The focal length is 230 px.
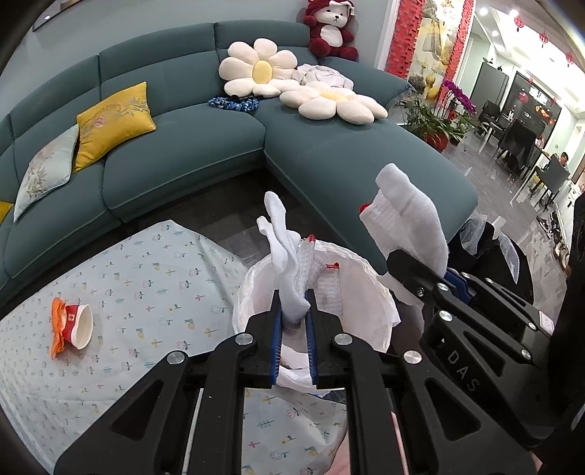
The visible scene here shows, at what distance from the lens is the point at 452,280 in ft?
0.367

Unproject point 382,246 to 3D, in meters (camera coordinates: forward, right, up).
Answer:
(0.133, 0.056, -0.005)

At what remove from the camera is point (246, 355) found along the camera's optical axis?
7.2 cm

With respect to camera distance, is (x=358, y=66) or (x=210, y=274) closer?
(x=210, y=274)

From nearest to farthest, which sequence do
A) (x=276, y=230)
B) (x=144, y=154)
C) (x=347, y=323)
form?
(x=276, y=230) → (x=347, y=323) → (x=144, y=154)

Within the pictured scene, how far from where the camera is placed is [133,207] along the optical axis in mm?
688

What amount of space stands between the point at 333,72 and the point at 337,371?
1591 mm

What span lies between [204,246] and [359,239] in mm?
398

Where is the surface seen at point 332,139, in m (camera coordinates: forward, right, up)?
(0.750, 0.142, 0.354)

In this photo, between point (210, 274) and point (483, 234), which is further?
point (483, 234)

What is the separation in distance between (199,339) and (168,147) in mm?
703

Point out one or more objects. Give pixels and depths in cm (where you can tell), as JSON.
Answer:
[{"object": "white bag", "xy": [369, 270], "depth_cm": 38.7}, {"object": "dark bag", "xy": [490, 263]}, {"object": "white knit glove", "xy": [287, 270], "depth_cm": 10.5}, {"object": "teal corner sofa", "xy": [190, 146], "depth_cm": 72.6}, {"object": "flowered tablecloth", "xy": [146, 278], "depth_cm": 35.4}]

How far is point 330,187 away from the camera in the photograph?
65.5cm

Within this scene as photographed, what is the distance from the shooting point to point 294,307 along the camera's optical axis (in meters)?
0.100

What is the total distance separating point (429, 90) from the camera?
1.644 meters

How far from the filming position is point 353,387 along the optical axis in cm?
5.5

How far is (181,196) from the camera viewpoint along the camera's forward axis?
0.826 metres

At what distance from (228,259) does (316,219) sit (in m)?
0.328
